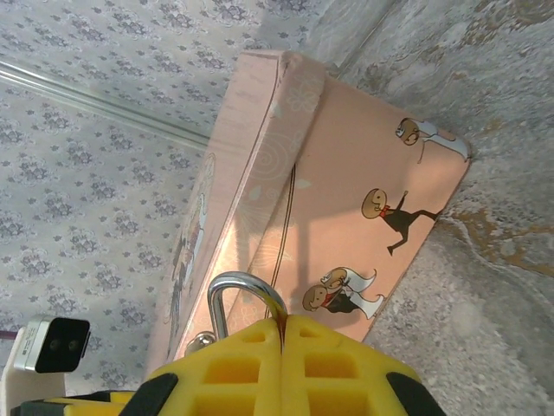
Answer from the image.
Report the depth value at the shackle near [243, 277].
0.089 m
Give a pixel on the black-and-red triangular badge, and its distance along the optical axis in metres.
not in view
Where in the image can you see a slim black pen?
can't see any slim black pen
